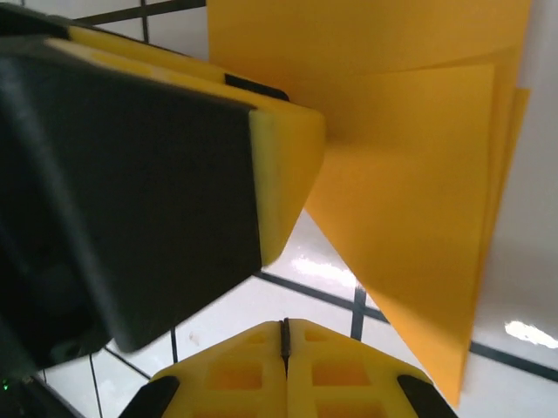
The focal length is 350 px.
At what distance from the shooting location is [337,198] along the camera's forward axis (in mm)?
110

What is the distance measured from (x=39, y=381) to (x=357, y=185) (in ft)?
1.300

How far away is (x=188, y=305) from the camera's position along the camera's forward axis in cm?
6.5

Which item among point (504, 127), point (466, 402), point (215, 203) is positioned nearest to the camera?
point (215, 203)

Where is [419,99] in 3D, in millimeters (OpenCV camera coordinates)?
(37, -30, 90)

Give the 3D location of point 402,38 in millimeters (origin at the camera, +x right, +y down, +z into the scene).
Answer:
(32, -45, 89)

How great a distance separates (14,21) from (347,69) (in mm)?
81

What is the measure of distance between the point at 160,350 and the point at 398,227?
0.519 feet

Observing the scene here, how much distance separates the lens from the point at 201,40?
0.408 feet

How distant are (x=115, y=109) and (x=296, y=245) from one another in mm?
87

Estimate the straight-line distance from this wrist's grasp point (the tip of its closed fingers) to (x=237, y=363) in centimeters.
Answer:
2.5

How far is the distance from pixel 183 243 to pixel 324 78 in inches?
2.75

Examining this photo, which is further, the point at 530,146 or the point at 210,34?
the point at 210,34

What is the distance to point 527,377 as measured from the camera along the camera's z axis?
0.093 metres

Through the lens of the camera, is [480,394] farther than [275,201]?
Yes

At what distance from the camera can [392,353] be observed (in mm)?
115

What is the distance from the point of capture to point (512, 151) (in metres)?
0.082

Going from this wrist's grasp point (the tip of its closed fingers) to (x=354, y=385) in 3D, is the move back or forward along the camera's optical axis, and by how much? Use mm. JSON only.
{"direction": "back", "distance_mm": 21}

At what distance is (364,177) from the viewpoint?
4.08 inches

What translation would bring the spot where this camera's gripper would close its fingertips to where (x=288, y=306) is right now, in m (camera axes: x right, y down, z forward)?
(0.002, 0.002, 0.041)

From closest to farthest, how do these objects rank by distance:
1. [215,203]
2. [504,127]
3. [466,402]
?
[215,203] → [504,127] → [466,402]

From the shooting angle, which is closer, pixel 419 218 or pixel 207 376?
pixel 207 376

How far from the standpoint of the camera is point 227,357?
0.071 metres

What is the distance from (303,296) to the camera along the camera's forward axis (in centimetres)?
12.9

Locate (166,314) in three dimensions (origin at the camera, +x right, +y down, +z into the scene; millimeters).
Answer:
(-20, 19, 62)

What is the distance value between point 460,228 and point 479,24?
0.050m

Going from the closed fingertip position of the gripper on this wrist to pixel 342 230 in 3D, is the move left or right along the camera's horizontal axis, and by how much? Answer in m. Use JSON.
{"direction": "right", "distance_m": 0.019}
